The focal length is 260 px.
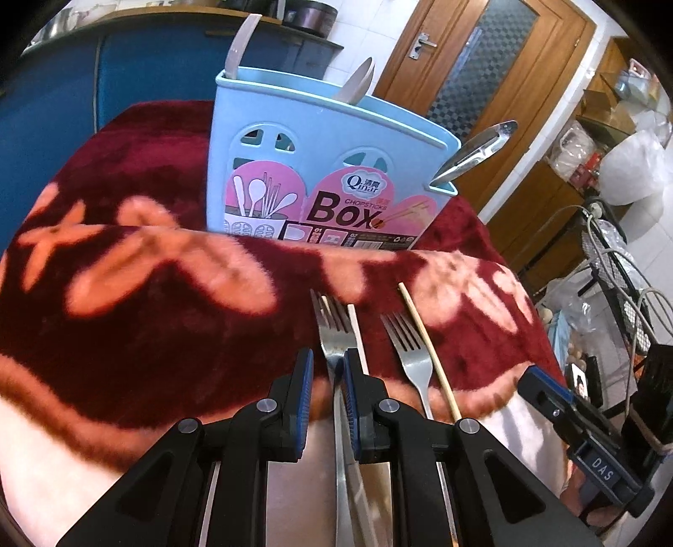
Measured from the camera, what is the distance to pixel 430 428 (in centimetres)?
7.0

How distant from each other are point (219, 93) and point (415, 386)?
19.9 centimetres

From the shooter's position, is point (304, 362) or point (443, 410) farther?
point (443, 410)

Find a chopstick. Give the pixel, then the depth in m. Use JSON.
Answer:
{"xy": [358, 333], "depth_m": 0.149}

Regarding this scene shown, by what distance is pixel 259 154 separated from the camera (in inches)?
5.05

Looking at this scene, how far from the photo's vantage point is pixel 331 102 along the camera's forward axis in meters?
0.107

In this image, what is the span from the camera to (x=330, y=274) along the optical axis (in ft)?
0.578

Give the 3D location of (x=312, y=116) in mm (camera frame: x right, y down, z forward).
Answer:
(-10, -89, 114)

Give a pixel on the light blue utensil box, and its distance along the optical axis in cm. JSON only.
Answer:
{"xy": [320, 168], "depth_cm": 14.2}

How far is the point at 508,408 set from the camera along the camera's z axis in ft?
0.516

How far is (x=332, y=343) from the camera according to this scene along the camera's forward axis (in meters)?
0.135

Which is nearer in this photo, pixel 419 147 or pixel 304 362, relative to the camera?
pixel 304 362

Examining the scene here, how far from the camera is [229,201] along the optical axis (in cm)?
15.1

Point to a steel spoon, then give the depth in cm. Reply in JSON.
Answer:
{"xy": [475, 152], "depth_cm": 18.0}

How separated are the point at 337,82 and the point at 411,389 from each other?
1.534 meters

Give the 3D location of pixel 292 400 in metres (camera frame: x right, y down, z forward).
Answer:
(-0.013, 0.039, 0.083)

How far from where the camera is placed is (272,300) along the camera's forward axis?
148 millimetres

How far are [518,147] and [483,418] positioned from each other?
4.872 ft

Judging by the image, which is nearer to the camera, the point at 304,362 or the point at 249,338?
the point at 304,362

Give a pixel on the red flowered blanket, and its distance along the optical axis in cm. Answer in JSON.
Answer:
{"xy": [139, 337], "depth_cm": 10.6}

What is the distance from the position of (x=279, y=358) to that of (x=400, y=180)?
13.4 centimetres
